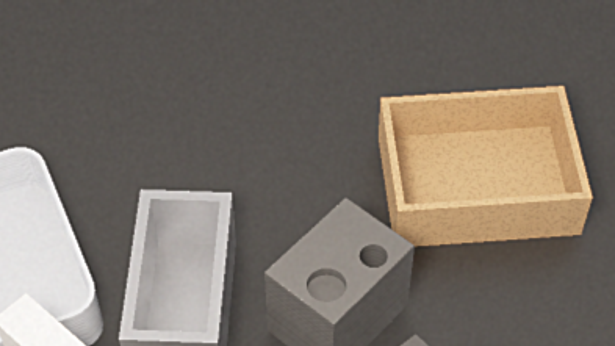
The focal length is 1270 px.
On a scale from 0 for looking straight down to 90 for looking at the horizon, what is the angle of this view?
38 deg
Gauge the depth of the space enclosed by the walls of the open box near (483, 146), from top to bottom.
3.7 centimeters
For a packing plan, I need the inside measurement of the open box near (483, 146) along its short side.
8.8 centimeters
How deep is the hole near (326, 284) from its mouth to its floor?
0.8 centimeters
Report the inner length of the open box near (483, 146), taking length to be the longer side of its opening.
11.9 centimeters
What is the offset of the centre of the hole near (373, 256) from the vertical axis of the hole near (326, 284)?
3.6 centimeters
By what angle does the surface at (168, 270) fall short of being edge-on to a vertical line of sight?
90 deg
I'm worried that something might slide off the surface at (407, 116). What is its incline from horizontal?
90 deg
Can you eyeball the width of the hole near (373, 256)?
1.8 centimeters
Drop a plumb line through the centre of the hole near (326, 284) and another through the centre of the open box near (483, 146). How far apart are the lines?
16.9 centimeters
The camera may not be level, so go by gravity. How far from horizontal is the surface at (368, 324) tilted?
90 deg
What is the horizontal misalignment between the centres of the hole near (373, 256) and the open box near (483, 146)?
13.5 centimeters
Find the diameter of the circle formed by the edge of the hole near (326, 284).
2.4 centimeters
